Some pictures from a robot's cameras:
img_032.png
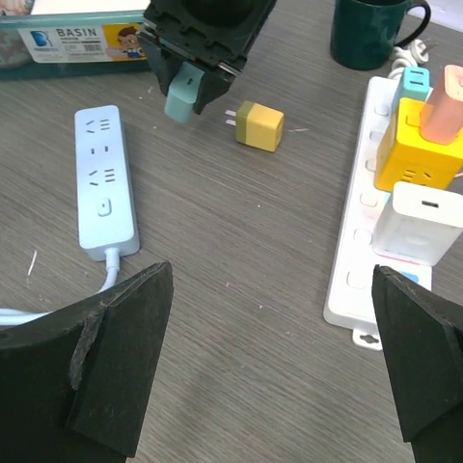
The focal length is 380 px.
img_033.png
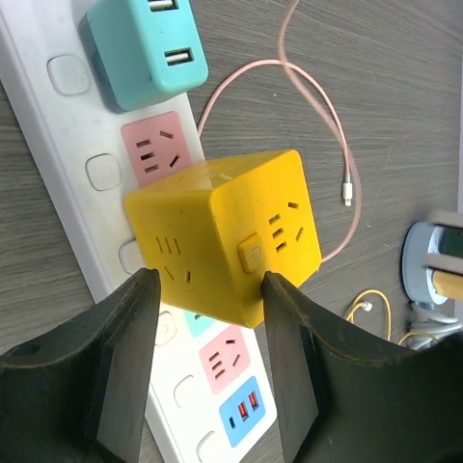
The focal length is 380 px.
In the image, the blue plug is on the left.
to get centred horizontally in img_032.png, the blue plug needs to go left.
